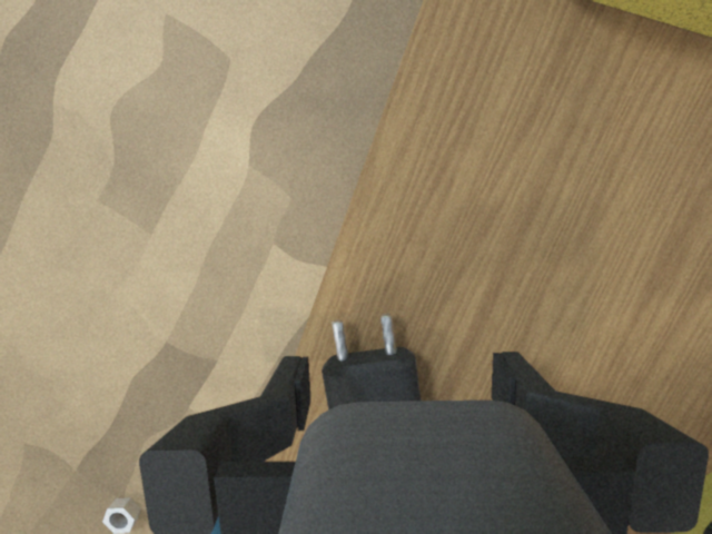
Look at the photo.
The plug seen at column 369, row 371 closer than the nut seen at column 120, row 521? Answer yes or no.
Yes.
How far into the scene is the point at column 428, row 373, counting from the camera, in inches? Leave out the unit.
7.3
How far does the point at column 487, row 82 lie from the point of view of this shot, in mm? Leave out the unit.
160
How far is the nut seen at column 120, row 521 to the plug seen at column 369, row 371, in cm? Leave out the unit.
14.4
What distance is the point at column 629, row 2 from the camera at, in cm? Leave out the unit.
14.6
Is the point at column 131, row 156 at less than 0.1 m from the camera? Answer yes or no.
No.
